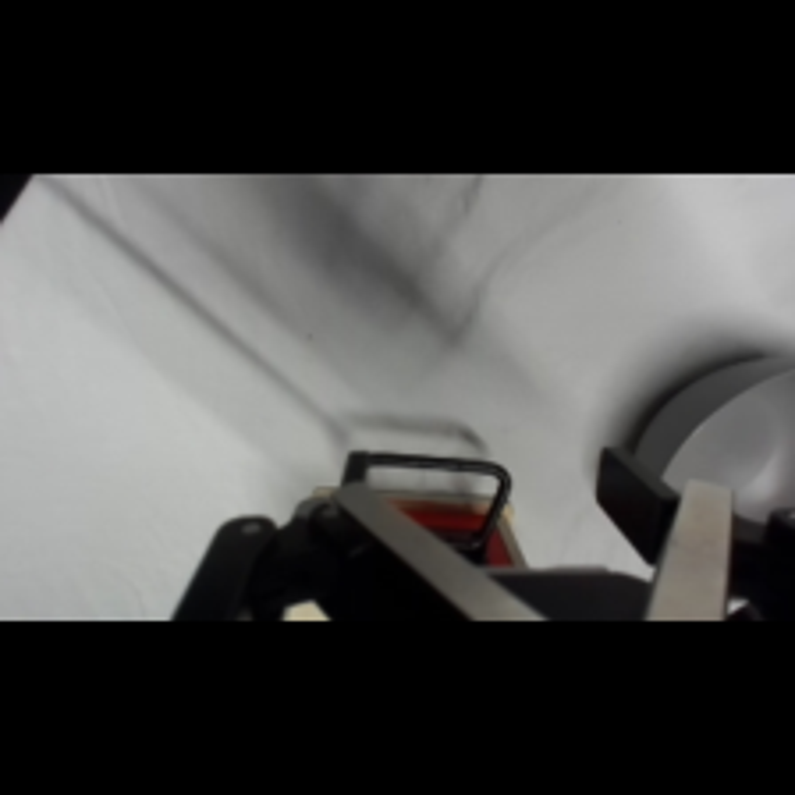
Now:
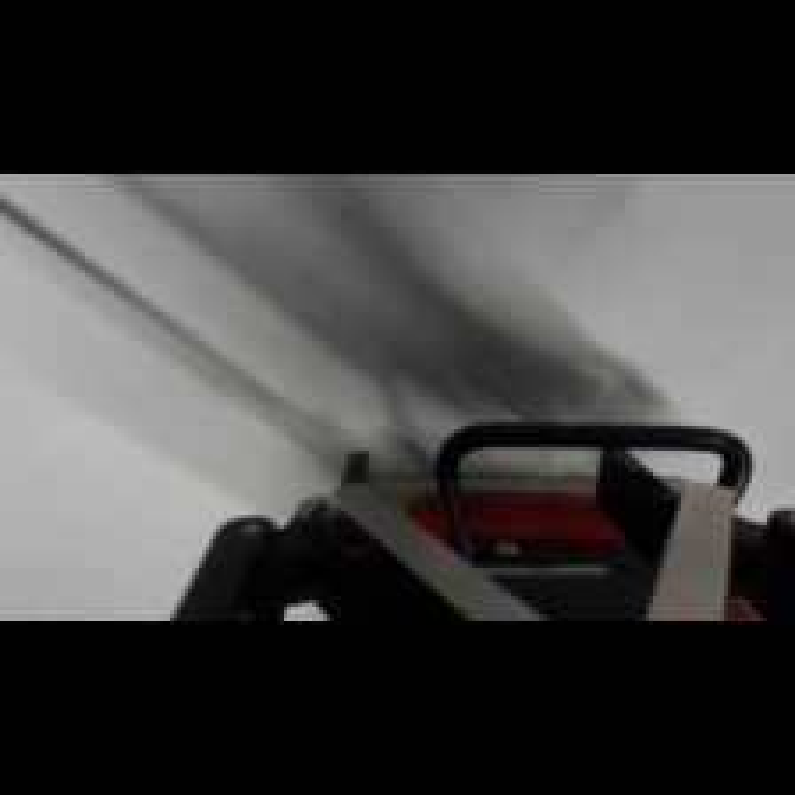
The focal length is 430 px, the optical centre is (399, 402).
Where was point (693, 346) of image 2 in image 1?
[499, 417]
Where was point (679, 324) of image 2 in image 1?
[490, 405]
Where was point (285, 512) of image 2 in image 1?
[258, 505]
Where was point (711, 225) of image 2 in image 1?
[500, 356]
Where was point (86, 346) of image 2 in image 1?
[151, 393]
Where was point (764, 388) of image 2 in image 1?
[541, 443]
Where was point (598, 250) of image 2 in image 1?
[443, 363]
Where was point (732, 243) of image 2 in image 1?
[512, 365]
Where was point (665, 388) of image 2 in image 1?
[487, 439]
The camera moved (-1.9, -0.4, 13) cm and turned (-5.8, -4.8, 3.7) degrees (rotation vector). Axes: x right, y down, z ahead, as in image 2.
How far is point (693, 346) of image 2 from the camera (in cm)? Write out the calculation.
In image 1: (499, 417)
Lens distortion: small
Without the rotation = (499, 417) rotated by (5.8, 4.8, -3.7) degrees = (537, 365)
Parallax in x = 537 - 693 = -156 px
Pixels from centre = 537 - 399 = 138 px
Depth = (focal length * move right - pixels from centre * move ahead) / parallax = (430 * (-1.9) - 138 * 13) / (-156) = (-817 - 1794) / (-156) = -2611 / (-156) = 16.7 cm
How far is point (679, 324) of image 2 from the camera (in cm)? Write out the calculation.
In image 1: (490, 405)
Lens distortion: small
Without the rotation = (490, 405) rotated by (5.8, 4.8, -3.7) degrees = (528, 354)
Parallax in x = 528 - 679 = -151 px
Pixels from centre = 528 - 399 = 129 px
Depth = (focal length * move right - pixels from centre * move ahead) / parallax = (430 * (-1.9) - 129 * 13) / (-151) = (-817 - 1677) / (-151) = -2494 / (-151) = 16.5 cm
